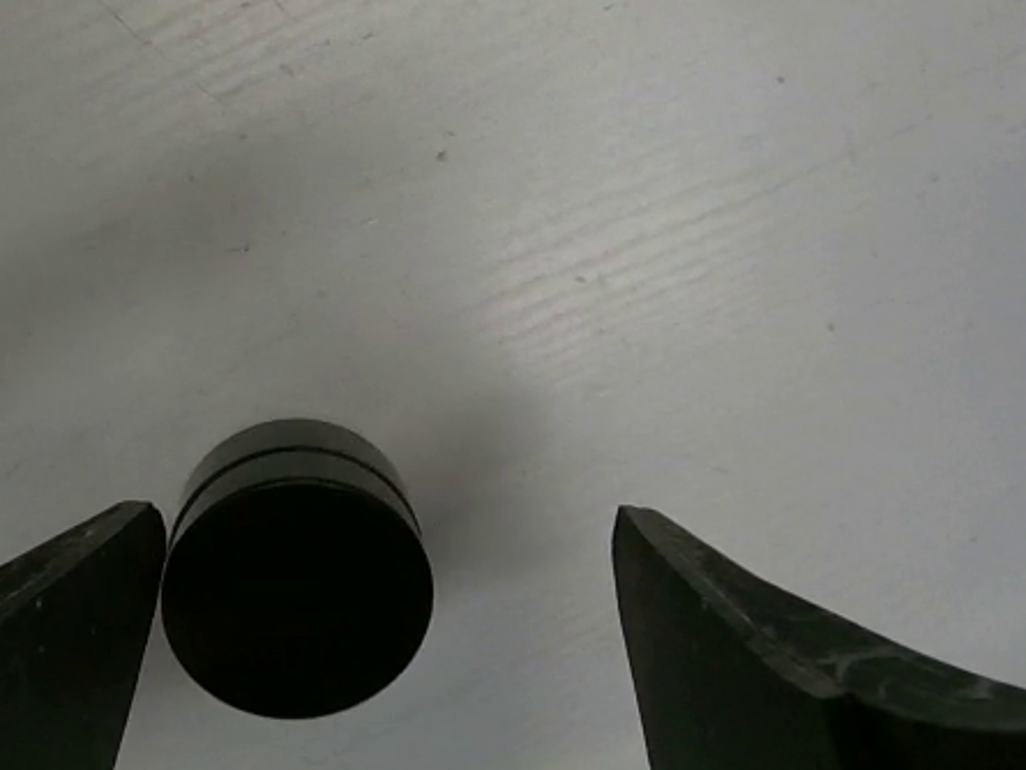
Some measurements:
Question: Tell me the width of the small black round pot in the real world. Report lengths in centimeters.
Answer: 4.2

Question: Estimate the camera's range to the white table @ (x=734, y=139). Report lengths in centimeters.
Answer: 16.6

